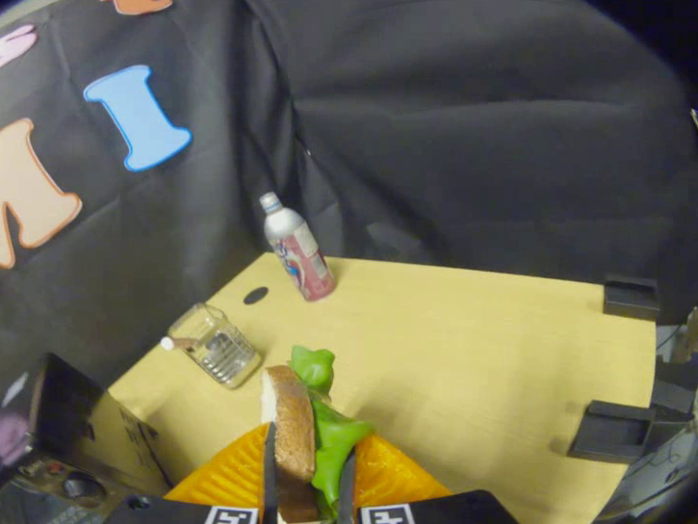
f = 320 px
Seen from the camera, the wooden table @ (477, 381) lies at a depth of 26 cm.
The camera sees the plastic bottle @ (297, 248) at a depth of 44 cm.
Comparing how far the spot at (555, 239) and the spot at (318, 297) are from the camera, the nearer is the spot at (318, 297).
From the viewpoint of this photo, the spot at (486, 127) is 60 cm away.
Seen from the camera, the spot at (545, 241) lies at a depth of 69 cm.
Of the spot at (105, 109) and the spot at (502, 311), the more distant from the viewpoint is the spot at (105, 109).
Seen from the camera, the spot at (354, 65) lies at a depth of 64 cm.
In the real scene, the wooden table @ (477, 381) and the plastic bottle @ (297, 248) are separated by 31 cm, point to point.
